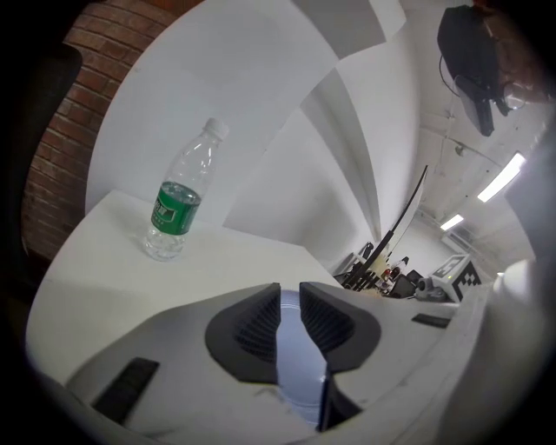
**Question:** Tell me how far into the scene the spot at pixel [400, 256] sits, measured from the camera. [mm] Reply in plain English.
**Answer:** About 3181mm from the camera.

**Question:** Tell me how far into the scene the bottle at [179, 209] sits, measured from the camera. [mm] Reply in plain English.
**Answer:** About 161mm from the camera.

**Question:** Tell me how far into the scene the spot at pixel [361, 239] sits, measured from the camera. [mm] Reply in plain English.
**Answer:** About 2332mm from the camera.

**Question:** Tell me how far into the scene the spot at pixel [317, 152] sits, measured from the camera. [mm] Reply in plain English.
**Answer:** About 723mm from the camera.

**Question:** Tell me how far into the scene the spot at pixel [316, 204] sits, measured from the camera. [mm] Reply in plain English.
**Answer:** About 969mm from the camera.

**Question:** Tell me how far into the scene the spot at pixel [311, 118] sits, measured from the camera. [mm] Reply in plain English.
**Answer:** About 584mm from the camera.

